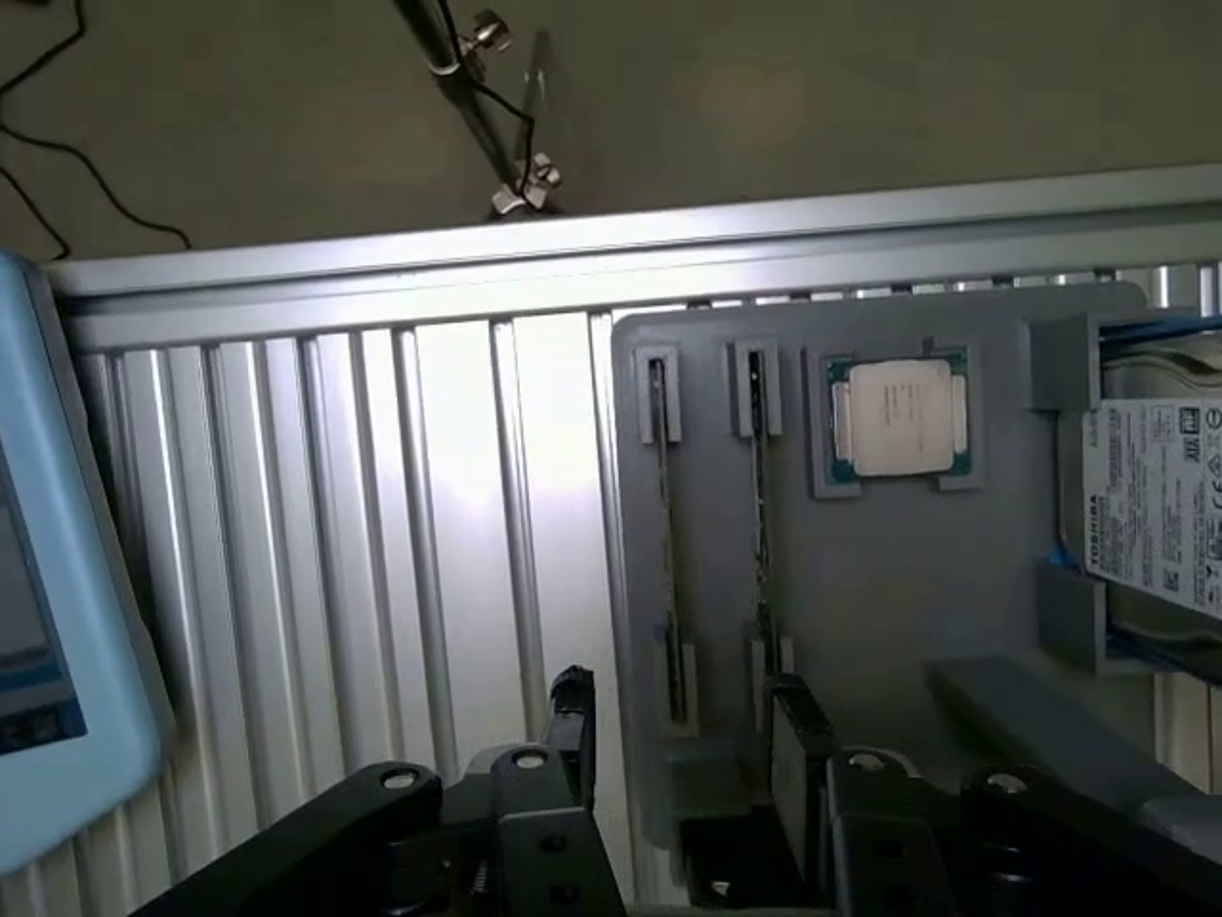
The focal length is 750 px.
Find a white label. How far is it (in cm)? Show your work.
Location: (1152, 449)
Edges: (1152, 400), (1152, 593)
Size in pixels = 593 − 400 = 193 px
True size ≈ 6.0 cm
Distance from the camera = focal length × true size ÷ size in pixels = 750 × 6.0 ÷ 193 = 23.3 cm
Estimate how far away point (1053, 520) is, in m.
0.291
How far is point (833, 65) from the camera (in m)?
1.142
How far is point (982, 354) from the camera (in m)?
0.287
